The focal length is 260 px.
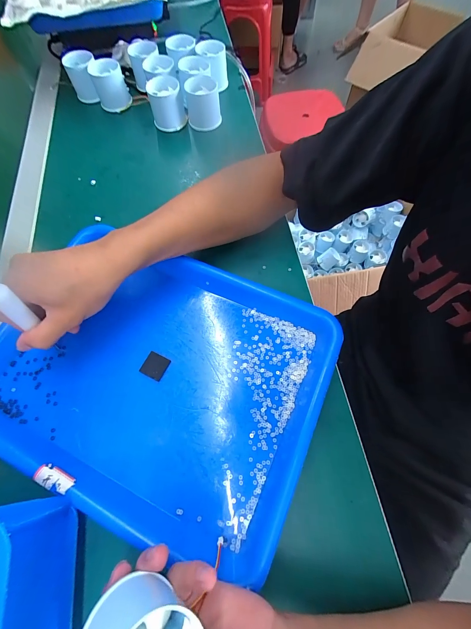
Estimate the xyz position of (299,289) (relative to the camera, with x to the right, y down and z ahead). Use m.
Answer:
(0.079, -0.031, 0.319)

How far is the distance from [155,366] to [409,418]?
0.338 meters

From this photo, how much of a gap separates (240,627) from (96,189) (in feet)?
1.605

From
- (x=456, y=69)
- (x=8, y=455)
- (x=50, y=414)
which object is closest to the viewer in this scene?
(x=456, y=69)

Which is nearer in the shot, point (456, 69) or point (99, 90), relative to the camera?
point (456, 69)

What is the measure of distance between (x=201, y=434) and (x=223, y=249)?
215 millimetres

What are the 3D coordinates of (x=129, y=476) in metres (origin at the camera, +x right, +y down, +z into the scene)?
(-0.098, 0.150, 0.240)

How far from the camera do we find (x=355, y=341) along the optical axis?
1.406ft

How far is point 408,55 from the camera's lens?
1.110 metres

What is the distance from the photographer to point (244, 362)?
0.279m

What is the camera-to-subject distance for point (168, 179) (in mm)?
393

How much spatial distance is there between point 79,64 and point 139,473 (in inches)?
24.49

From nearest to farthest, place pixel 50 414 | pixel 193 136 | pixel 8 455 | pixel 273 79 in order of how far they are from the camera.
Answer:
pixel 8 455 < pixel 50 414 < pixel 193 136 < pixel 273 79

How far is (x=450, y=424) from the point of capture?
309mm

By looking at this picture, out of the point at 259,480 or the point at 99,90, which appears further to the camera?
the point at 99,90

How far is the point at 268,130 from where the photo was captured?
2.849 feet

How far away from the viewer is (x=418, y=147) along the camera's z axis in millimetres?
184

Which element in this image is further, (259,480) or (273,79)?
(273,79)

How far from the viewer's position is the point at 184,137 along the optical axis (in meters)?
0.436

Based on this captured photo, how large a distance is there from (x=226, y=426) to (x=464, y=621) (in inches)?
8.40

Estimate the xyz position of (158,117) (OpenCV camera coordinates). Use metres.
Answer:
(-0.125, -0.319, 0.420)

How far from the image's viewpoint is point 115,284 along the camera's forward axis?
0.245 m

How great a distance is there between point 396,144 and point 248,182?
5.75 inches
